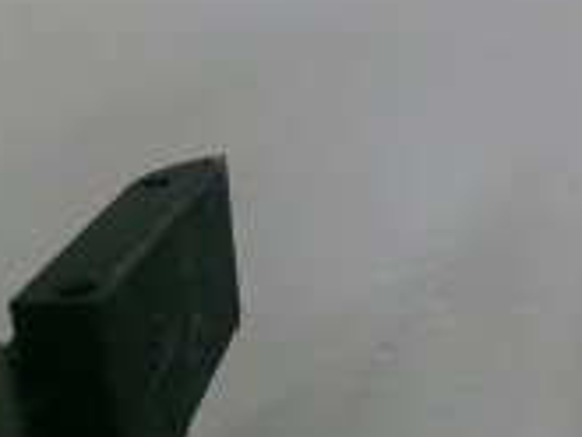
(1) Which is more close to camera, point (283, 220) or point (93, 19)?
Solution: Point (283, 220).
(2) What is the distance between the camera and point (322, 259)? Round it.
Solution: ~6 inches.
(3) Next, the distance between point (358, 139) and point (93, 19). Round it.
Solution: ~3 inches.
